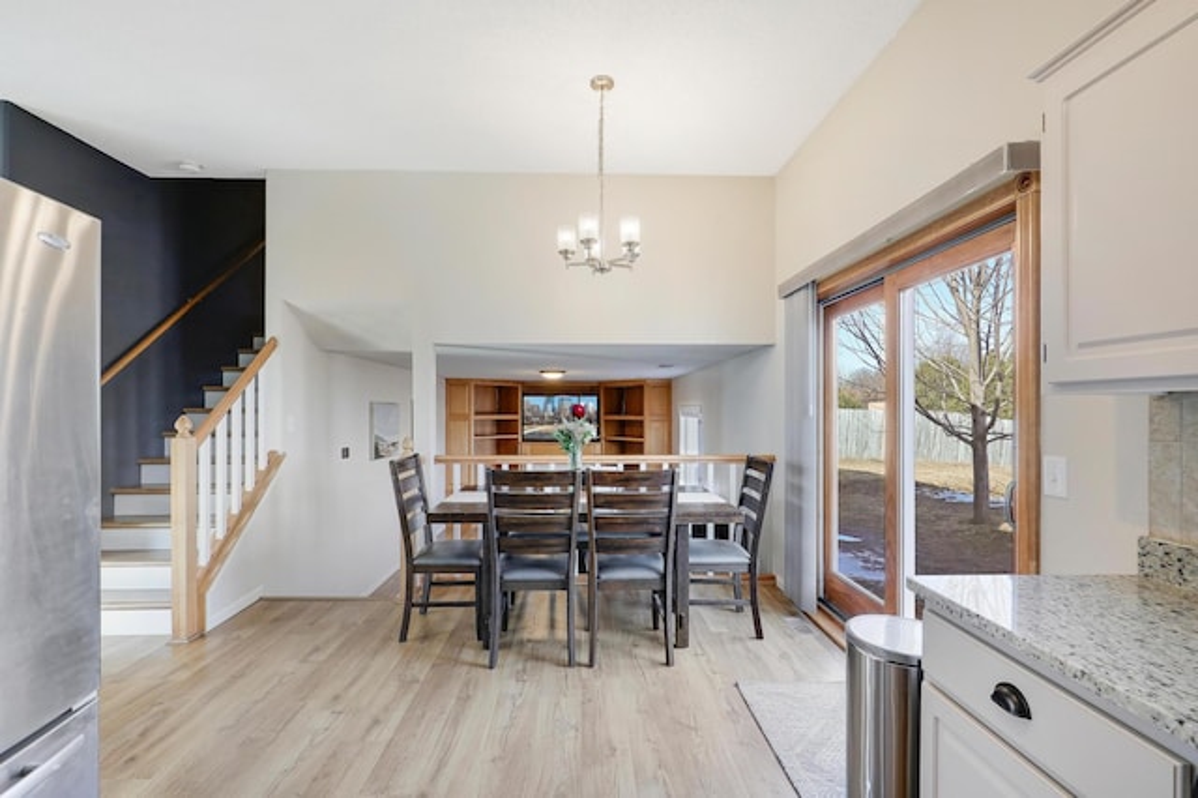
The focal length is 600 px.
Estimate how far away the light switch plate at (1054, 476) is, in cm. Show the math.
Edges: (1055, 455), (1055, 497)
Real span ≈ 13.0 cm
Span in pixels = 497 - 455 = 42 px
Depth = focal length · real span / span in pixels = 600 · 13.0 / 42 = 185.7 cm
